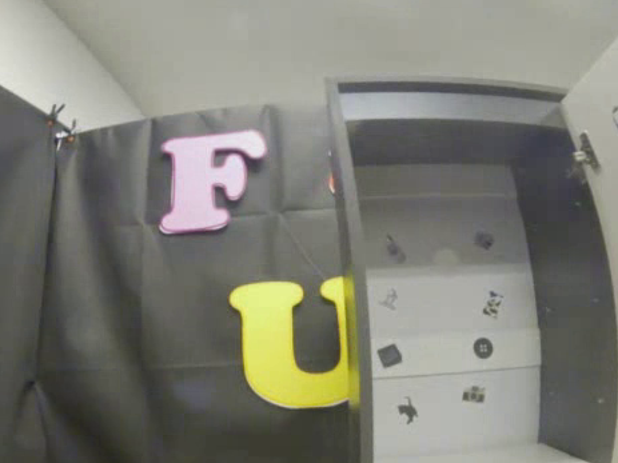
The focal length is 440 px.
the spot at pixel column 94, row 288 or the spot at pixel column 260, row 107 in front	spot at pixel column 94, row 288
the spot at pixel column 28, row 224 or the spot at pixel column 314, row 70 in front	spot at pixel column 28, row 224
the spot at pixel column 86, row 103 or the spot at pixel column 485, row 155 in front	spot at pixel column 485, row 155
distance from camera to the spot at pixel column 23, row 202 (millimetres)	1021
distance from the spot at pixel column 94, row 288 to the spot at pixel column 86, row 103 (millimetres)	1795
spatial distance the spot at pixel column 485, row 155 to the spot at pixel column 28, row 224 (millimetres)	1151
